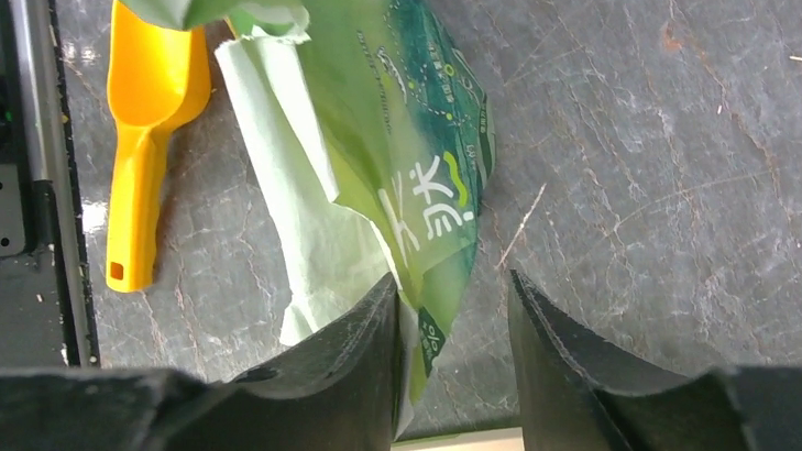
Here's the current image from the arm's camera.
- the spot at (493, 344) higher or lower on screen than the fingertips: Lower
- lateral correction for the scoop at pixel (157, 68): Left 197 mm
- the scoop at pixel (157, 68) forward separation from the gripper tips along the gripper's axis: 197 mm
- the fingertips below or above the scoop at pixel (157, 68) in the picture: Below
